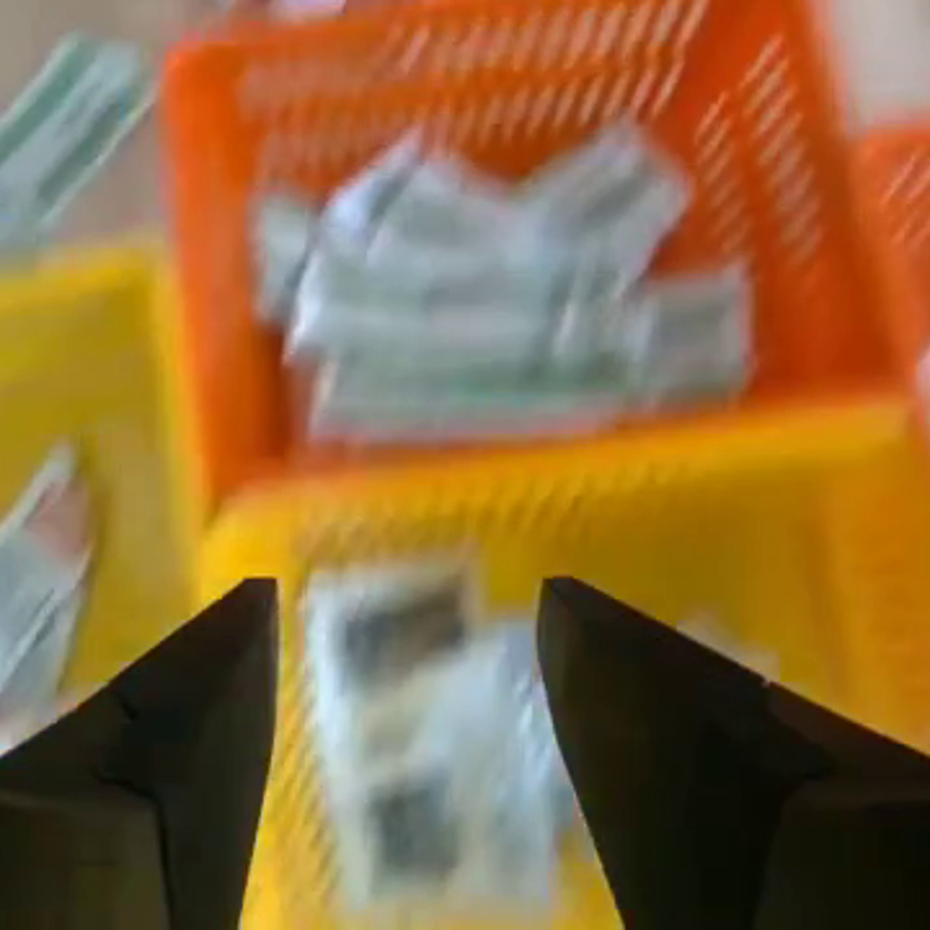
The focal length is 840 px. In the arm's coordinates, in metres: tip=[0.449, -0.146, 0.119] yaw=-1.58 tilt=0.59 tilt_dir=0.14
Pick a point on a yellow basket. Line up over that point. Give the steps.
Yellow basket: at (688, 538)
Going straight down, the gripper lands at: (425, 632)
Gap right in the picture ≈ 0.070 m
Gap up in the picture ≈ 0.025 m
Picture right, in the arm's axes = (cos(yaw), sin(yaw)) = (cos(-1.58), sin(-1.58)) = (-0.009, -1.000)
Picture up, in the arm's axes = (-sin(yaw), cos(yaw)) = (1.000, -0.009)
Move = gap right × picture right + gap up × picture up = 0.070 × (-0.009, -1.000) + 0.025 × (1.000, -0.009) = (0.024, -0.070) m
New position = tip + move = (0.449, -0.146) + (0.024, -0.070) = (0.473, -0.216) m
Length of the move = √(0.024² + (-0.070)²) = 0.074 m
Lined up before moving (within 0.02 m)? 0.074 ≥ 0.02, so no
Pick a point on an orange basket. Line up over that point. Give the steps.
Orange basket: at (505, 156)
Going straight down, the gripper lands at: (425, 632)
Gap right in the picture ≈ 0.025 m
Gap up in the picture ≈ 0.133 m
Picture right, in the arm's axes = (cos(yaw), sin(yaw)) = (cos(-1.58), sin(-1.58)) = (-0.009, -1.000)
Picture up, in the arm's axes = (-sin(yaw), cos(yaw)) = (1.000, -0.009)
Move = gap right × picture right + gap up × picture up = 0.025 × (-0.009, -1.000) + 0.133 × (1.000, -0.009) = (0.133, -0.026) m
New position = tip + move = (0.449, -0.146) + (0.133, -0.026) = (0.582, -0.172) m
Length of the move = √(0.133² + (-0.026)²) = 0.136 m
Lined up before moving (within 0.02 m)? 0.136 ≥ 0.02, so no
